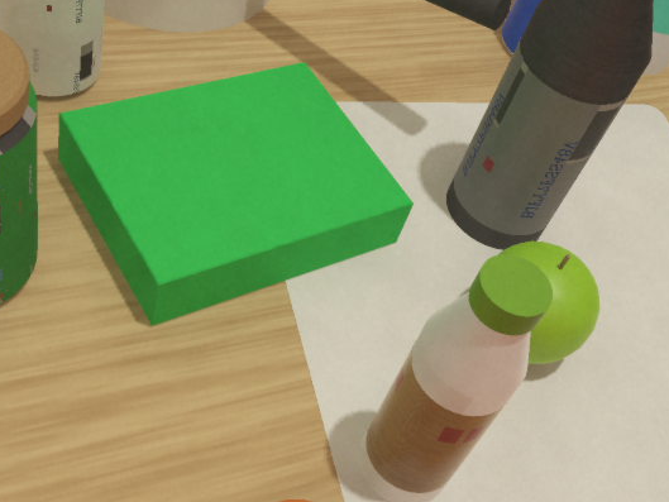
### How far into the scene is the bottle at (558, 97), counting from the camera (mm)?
496 millimeters

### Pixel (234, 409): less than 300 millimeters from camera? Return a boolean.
false

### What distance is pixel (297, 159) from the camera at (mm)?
541 millimeters

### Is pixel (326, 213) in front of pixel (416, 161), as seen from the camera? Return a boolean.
true

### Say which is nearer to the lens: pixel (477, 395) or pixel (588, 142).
pixel (477, 395)

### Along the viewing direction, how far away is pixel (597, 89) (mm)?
487 millimeters

